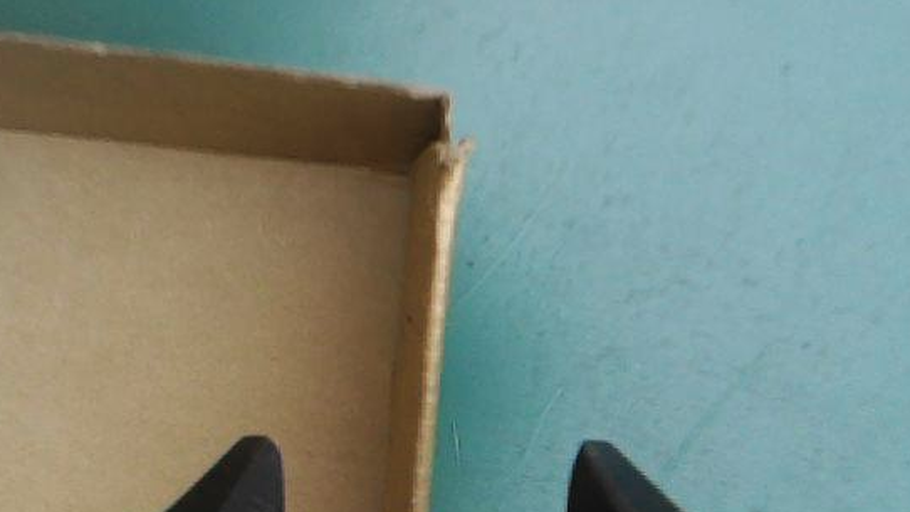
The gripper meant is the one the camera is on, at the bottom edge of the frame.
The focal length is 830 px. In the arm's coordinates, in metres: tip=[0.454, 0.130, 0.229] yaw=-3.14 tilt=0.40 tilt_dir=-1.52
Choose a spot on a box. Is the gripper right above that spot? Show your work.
Box: at (155, 259)
Going straight down, the gripper lands at: (426, 398)
Error right in the picture ≈ -0.084 m
Error up in the picture ≈ 0.041 m
Picture right, in the arm's axes = (cos(yaw), sin(yaw)) = (cos(-3.14), sin(-3.14)) = (-1.000, -0.002)
Picture up, in the arm's axes = (-sin(yaw), cos(yaw)) = (0.002, -1.000)
Move = error right × picture right + error up × picture up = -0.084 × (-1.000, -0.002) + 0.041 × (0.002, -1.000) = (0.084, -0.041) m
Goal = tip + move = (0.454, 0.130) + (0.084, -0.041) = (0.538, 0.089) m
Length of the move = √(0.084² + (-0.041)²) = 0.093 m
Lined up (within 0.02 m)? 0.093 ≥ 0.02, so no
